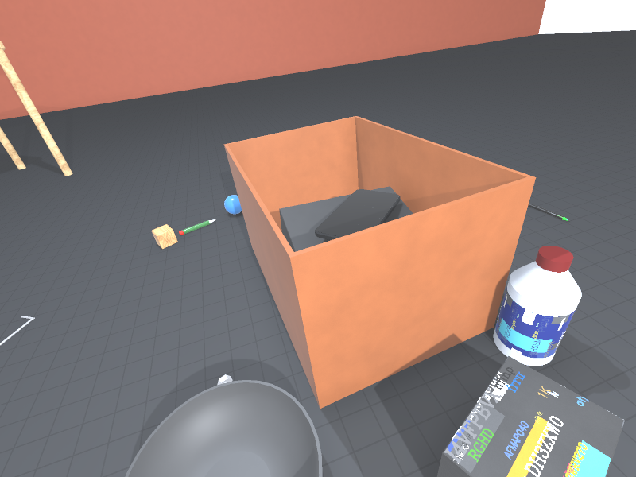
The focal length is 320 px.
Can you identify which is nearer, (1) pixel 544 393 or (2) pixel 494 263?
(1) pixel 544 393

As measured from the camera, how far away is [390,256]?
290 millimetres

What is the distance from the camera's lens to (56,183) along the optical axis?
3.908ft

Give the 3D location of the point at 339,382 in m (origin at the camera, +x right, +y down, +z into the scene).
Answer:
(0.024, 0.163, 0.356)

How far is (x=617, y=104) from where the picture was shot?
123.4 cm

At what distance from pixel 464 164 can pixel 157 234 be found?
2.014ft

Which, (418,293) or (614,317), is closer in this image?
(418,293)

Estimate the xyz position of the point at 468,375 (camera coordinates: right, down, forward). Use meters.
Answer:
(0.182, 0.165, 0.380)

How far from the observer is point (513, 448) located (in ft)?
0.79

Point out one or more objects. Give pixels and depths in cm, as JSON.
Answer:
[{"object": "ball", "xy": [233, 204], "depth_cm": 77.7}, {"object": "bottle", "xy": [537, 308], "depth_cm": 33.7}, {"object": "pen", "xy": [195, 226], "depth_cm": 75.7}, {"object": "cube", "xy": [164, 236], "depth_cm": 69.8}]

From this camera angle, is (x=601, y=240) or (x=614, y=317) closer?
(x=614, y=317)

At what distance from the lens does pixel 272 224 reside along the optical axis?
0.29 metres

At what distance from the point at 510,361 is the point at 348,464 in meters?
0.19

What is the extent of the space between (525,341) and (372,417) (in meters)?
0.20

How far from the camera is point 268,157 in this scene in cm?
58.5

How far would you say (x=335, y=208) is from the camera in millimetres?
481

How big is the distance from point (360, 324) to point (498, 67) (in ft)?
8.96

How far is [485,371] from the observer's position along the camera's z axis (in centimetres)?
38.2
